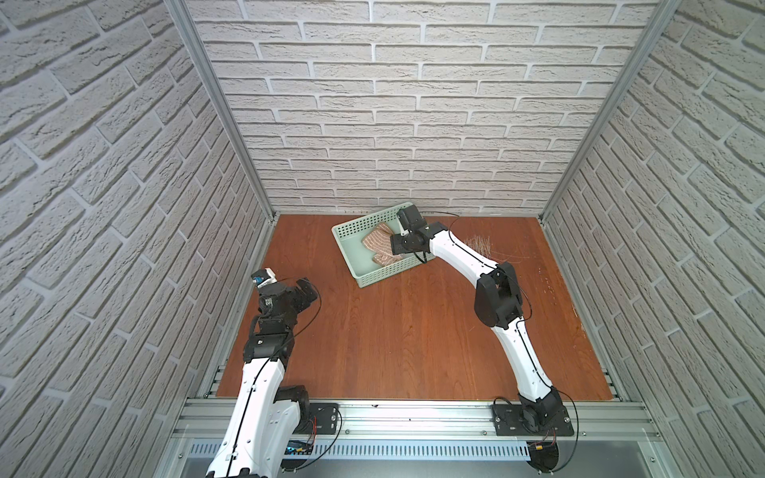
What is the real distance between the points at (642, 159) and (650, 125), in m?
0.086
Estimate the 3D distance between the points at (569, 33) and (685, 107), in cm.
33.3
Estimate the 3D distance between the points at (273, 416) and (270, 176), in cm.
84.2
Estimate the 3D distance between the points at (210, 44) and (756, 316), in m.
1.373
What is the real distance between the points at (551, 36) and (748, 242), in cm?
64.2
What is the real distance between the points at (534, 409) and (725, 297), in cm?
44.7
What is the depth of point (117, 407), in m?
0.581
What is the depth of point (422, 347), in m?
0.884
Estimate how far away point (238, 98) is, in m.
0.899
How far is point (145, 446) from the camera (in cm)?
65.5
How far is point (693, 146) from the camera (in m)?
0.647
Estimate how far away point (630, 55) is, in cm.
79.2
